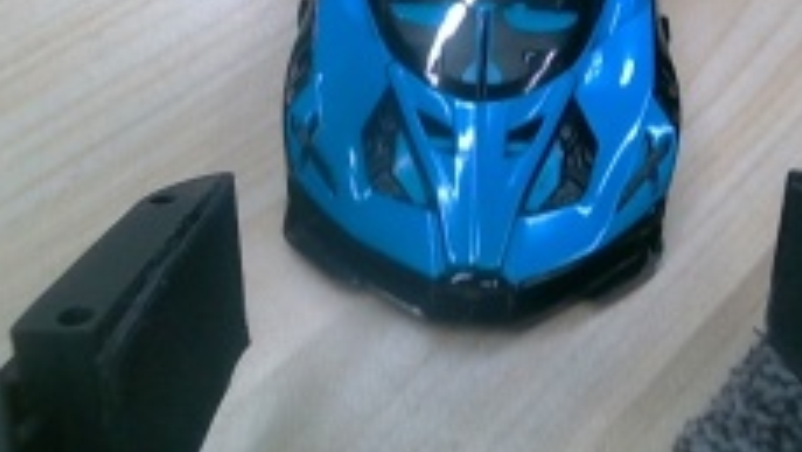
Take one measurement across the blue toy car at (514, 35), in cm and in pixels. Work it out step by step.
Actual size: about 6.4 cm
Edge pixels: (299, 35), (667, 35)
Size in the image = 667 - 299 = 368 px
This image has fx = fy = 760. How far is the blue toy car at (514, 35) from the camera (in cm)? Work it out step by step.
Distance = focal length * actual size / size in the image = 760 * 6.4 / 368 = 13.2 cm
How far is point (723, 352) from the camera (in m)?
0.13
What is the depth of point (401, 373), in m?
0.13
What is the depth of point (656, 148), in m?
0.12
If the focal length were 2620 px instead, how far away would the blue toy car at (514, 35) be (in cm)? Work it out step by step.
Distance = focal length * actual size / size in the image = 2620 * 6.4 / 368 = 45.6 cm
